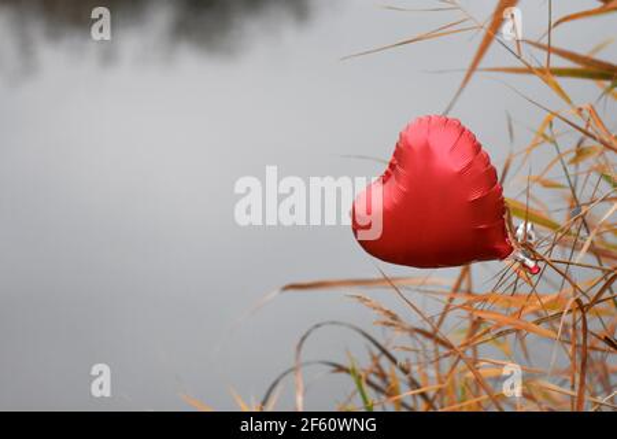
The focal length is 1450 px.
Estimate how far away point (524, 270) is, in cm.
239.0
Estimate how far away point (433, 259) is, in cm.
241.0
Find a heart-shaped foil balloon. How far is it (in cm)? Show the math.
Position in the image: (433, 200)
Edge pixels: (390, 261), (477, 141)
Span in pixels = √((477 − 390)² + (261 − 141)²) = 148 px
True span ≈ 24.4 cm
Depth = focal length × true span / span in pixels = 1450 × 24.4 / 148 = 239.1 cm
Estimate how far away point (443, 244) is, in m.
2.38
